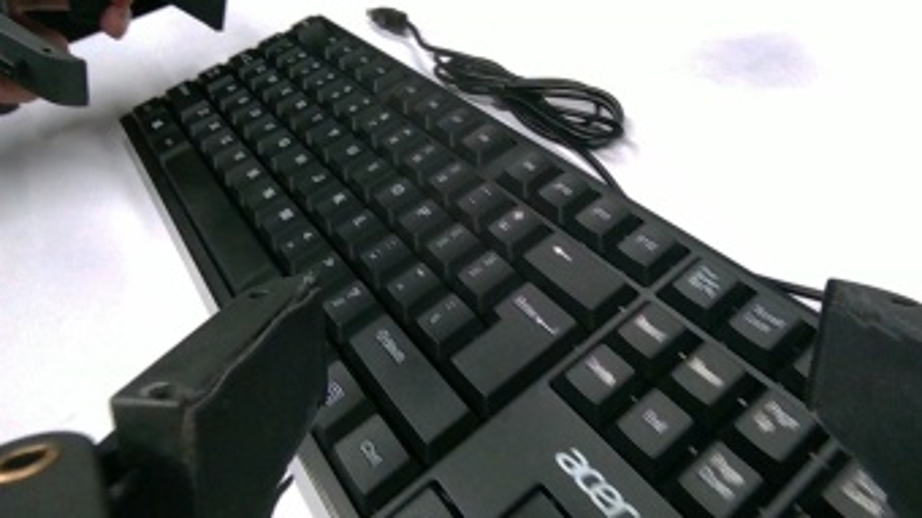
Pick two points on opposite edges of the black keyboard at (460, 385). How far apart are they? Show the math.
Real size ≈ 12.9 cm
Edges: (308, 467), (714, 250)
Size in pixels = √((714 − 308)² + (467 − 250)²) = 460 px
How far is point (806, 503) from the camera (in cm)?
12.4
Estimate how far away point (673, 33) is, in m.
0.303
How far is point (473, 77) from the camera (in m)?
0.287
